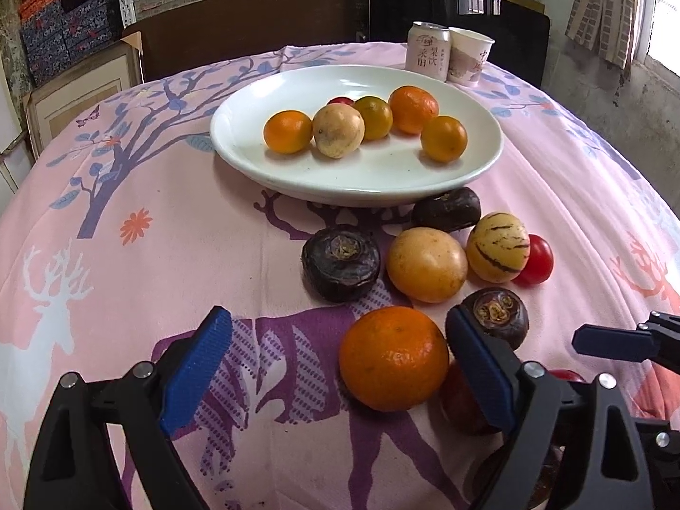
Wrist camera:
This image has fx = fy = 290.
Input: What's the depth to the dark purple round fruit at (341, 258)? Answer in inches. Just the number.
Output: 5.7
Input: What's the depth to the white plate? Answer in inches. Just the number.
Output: 8.4
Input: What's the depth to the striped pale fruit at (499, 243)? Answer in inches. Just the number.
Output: 5.4
